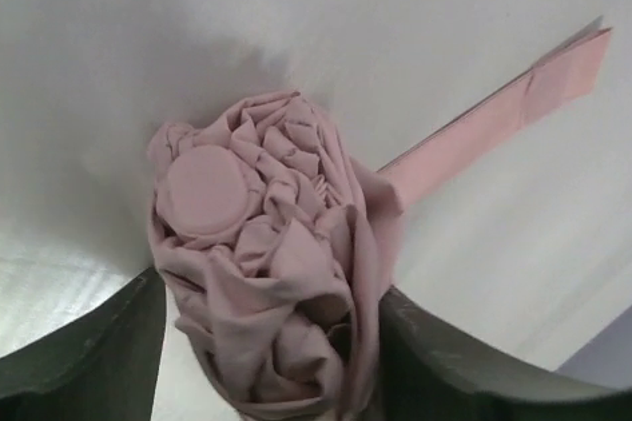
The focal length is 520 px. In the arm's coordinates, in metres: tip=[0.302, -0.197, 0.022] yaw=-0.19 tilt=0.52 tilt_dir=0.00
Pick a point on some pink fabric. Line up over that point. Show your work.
Pink fabric: at (274, 231)
Where the gripper would land: (258, 281)
Gap right in the image ≈ -0.006 m, after correcting for the viewing angle (in raw pixels, the point is right of the landing spot)
Gap up in the image ≈ 0.043 m
Image right, in the arm's axes = (cos(yaw), sin(yaw)) = (cos(-0.19), sin(-0.19)) = (0.982, -0.189)
Image up, in the arm's axes = (-sin(yaw), cos(yaw)) = (0.189, 0.982)
Move = gap right × image right + gap up × image up = -0.006 × (0.982, -0.189) + 0.043 × (0.189, 0.982) = (0.002, 0.043) m
Target = tip + move = (0.302, -0.197) + (0.002, 0.043) = (0.304, -0.154) m
Distance to move = √(0.002² + 0.043²) = 0.043 m
Lined up before the move (within 0.02 m)? 0.043 ≥ 0.02, so no
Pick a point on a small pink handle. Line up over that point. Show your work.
Small pink handle: at (564, 74)
Where the gripper would land: (258, 281)
Gap right in the image ≈ 0.140 m
Gap up in the image ≈ 0.020 m
Image right, in the arm's axes = (cos(yaw), sin(yaw)) = (cos(-0.19), sin(-0.19)) = (0.982, -0.189)
Image up, in the arm's axes = (-sin(yaw), cos(yaw)) = (0.189, 0.982)
Move = gap right × image right + gap up × image up = 0.140 × (0.982, -0.189) + 0.020 × (0.189, 0.982) = (0.141, -0.007) m
Target = tip + move = (0.302, -0.197) + (0.141, -0.007) = (0.443, -0.204) m
Distance to move = √(0.141² + (-0.007)²) = 0.141 m
Lined up before the move (within 0.02 m)? 0.141 ≥ 0.02, so no
